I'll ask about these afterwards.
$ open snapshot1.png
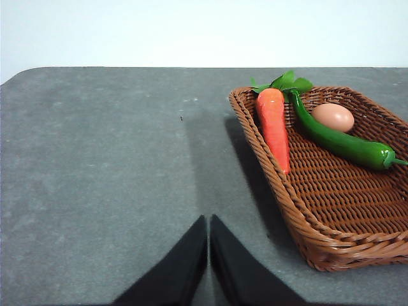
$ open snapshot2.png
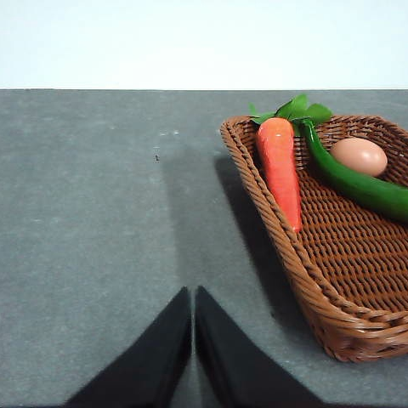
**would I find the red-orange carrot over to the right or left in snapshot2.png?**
Right.

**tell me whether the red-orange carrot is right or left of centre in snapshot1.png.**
Right.

